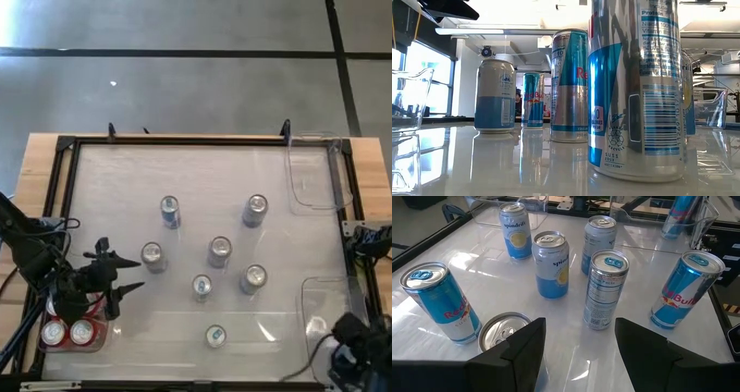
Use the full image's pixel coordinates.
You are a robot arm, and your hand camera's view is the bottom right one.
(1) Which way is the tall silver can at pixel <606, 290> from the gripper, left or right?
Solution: right
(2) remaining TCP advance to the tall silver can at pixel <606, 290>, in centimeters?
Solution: 13.8
